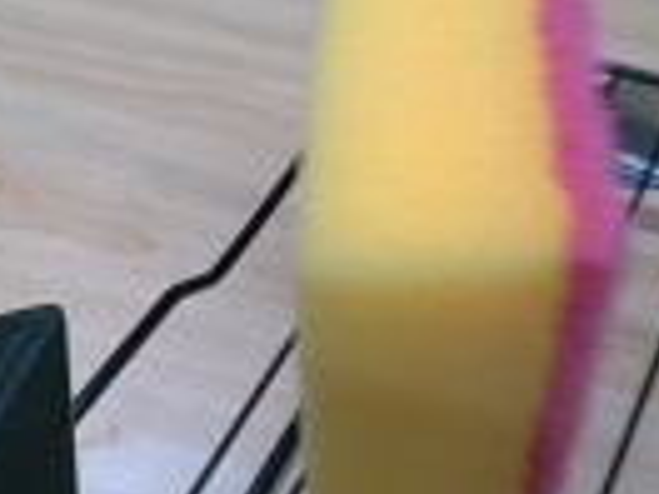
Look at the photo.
Q: what depth is the surface at x=646, y=92 at
A: 33.6 cm
Q: Find out if the surface at x=376, y=336 is farther than 4.4 cm from the camera
True or false?
A: True
Q: So how far away from us is the surface at x=636, y=97 in this picture?
A: 33.5 cm
